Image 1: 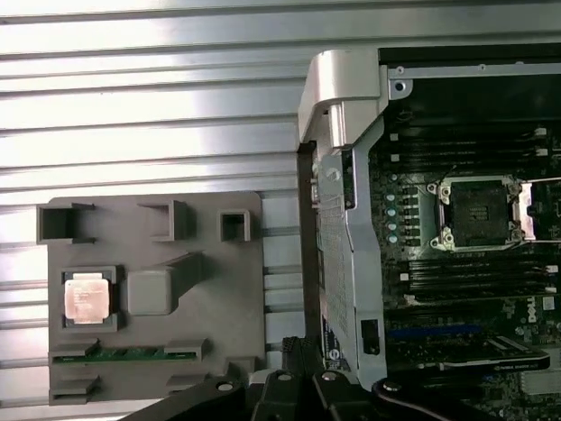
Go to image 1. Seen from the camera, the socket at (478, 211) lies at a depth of 0.359 m.
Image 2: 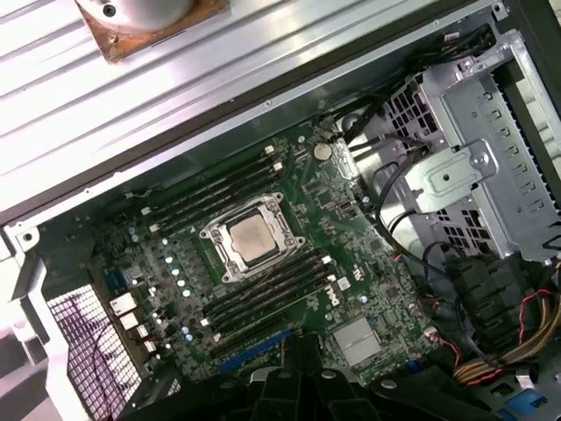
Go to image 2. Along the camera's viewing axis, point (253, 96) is 0.244 m out.
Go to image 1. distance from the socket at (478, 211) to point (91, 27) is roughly 0.445 m
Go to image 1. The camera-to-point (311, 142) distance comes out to 0.323 m.
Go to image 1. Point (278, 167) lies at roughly 0.376 m from the camera.
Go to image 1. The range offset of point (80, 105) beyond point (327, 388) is 0.264 m.
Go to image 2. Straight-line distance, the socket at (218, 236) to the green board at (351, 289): 0.163 m.
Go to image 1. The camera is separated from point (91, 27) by 0.374 m.
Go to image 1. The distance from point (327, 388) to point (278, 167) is 0.286 m.
